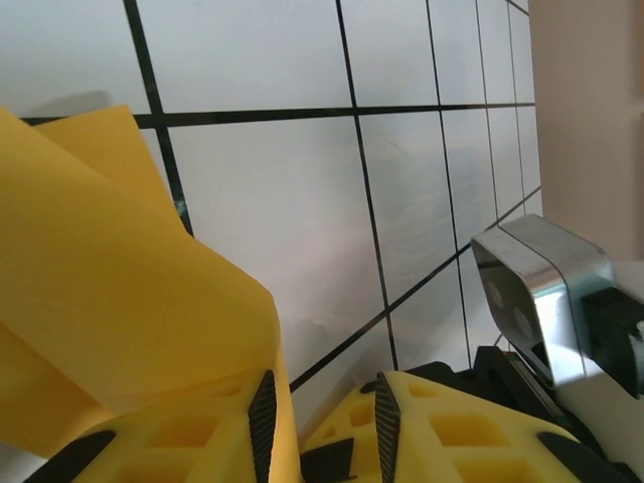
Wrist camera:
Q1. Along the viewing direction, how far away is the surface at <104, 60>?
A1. 100 millimetres

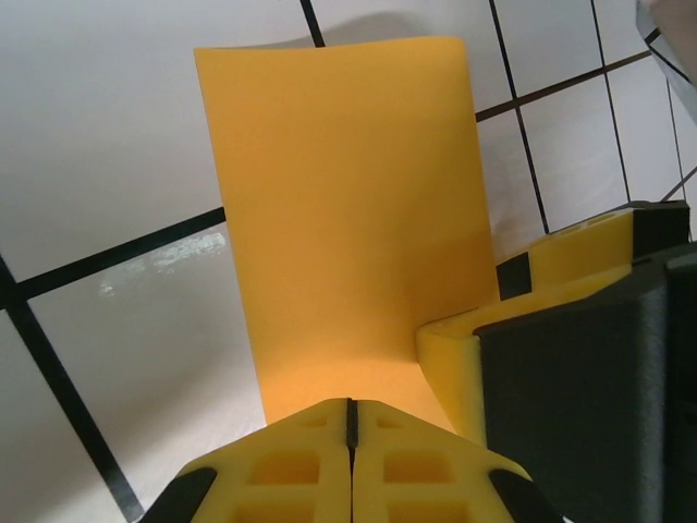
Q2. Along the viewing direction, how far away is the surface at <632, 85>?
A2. 274 millimetres

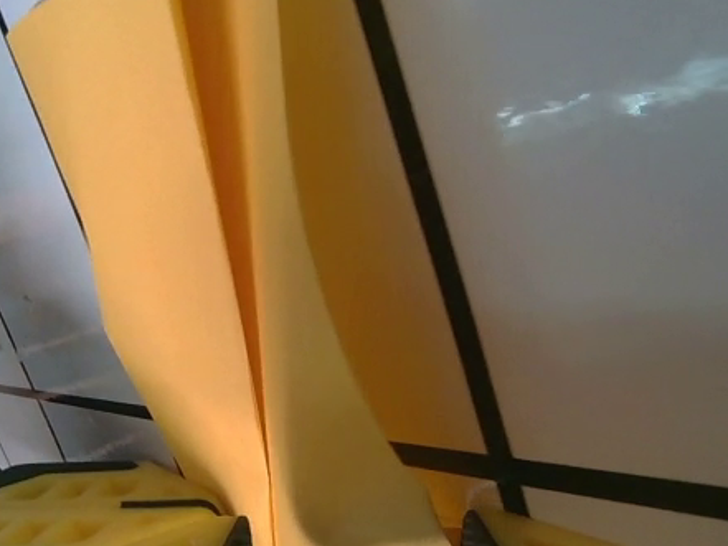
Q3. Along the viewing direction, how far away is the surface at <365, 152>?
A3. 82 millimetres

